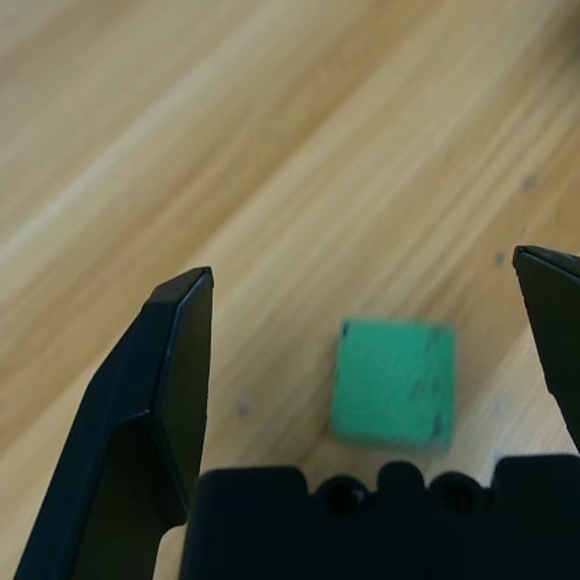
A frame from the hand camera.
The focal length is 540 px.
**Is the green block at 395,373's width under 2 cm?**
No

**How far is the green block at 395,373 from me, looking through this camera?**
Approximately 207 mm.

